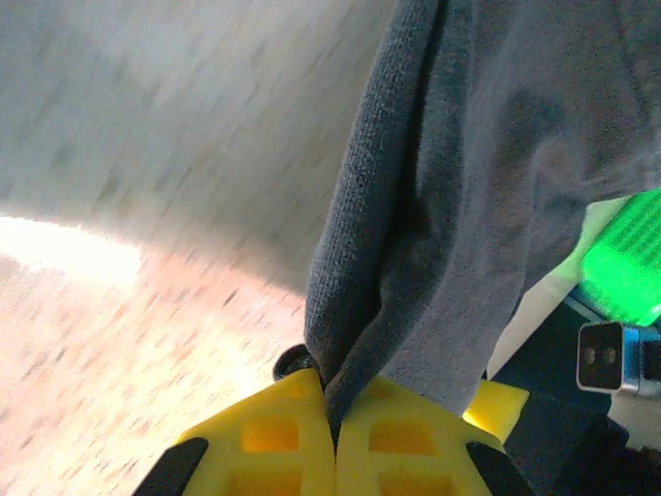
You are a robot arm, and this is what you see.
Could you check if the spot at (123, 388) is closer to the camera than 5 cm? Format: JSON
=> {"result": false}
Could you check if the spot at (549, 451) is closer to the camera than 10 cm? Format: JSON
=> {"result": false}
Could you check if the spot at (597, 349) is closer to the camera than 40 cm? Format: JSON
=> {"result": true}
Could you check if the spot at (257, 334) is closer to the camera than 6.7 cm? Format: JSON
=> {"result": false}
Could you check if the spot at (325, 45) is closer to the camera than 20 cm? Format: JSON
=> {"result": true}
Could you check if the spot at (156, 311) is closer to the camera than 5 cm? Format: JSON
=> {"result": false}
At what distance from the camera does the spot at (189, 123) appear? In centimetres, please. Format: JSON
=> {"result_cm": 8.4}
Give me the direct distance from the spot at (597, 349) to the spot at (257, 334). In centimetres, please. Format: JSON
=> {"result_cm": 22.2}
